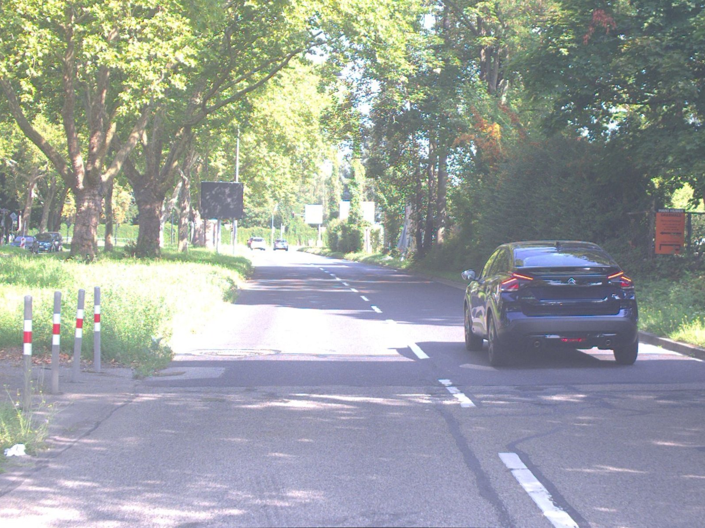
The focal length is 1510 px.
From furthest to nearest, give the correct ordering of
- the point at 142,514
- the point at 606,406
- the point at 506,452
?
1. the point at 606,406
2. the point at 506,452
3. the point at 142,514

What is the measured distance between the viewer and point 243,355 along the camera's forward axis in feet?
65.8

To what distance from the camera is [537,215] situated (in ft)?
124

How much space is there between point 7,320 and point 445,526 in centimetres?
1278

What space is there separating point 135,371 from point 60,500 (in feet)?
29.8

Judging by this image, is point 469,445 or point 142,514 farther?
point 469,445

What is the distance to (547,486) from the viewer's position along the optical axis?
927 centimetres

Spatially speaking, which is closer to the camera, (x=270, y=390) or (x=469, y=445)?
(x=469, y=445)

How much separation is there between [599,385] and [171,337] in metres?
6.92

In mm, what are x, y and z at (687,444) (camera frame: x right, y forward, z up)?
(2479, 11162, -1330)

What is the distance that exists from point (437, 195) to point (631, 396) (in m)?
53.1

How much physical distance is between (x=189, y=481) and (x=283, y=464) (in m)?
0.88

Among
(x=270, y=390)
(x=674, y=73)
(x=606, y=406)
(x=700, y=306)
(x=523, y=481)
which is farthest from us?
(x=674, y=73)

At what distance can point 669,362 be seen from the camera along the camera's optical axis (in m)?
18.8

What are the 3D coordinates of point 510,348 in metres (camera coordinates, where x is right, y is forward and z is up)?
(1.85, 17.67, -0.99)

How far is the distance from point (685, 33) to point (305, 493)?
67.0 ft

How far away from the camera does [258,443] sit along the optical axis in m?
11.3

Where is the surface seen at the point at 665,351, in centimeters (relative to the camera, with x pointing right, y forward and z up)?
(423, 2041, -117)

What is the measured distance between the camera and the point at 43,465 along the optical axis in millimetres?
10214

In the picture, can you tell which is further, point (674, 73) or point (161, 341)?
point (674, 73)

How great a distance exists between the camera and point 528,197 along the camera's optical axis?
38.7m

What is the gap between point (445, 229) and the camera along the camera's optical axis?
67671 millimetres

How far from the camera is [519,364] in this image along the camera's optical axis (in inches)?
692
